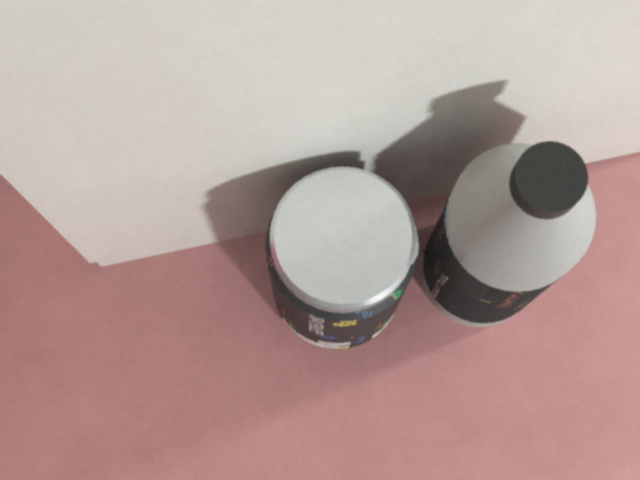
The distance between the lens and the jar near 340,256 is 19.2 in.
The z-distance from the camera to the bottle near 508,232 is 18.2 in.
The bottle near 508,232 and the jar near 340,256 sit about 3.1 in from each other.
Of pixel 443,92 and pixel 187,201, nearest the camera position is pixel 443,92.
Along the camera's viewing axis, pixel 214,222 is 22.9 in out.
The Euclidean distance from pixel 443,92 to pixel 379,158 measures 3.2 in.
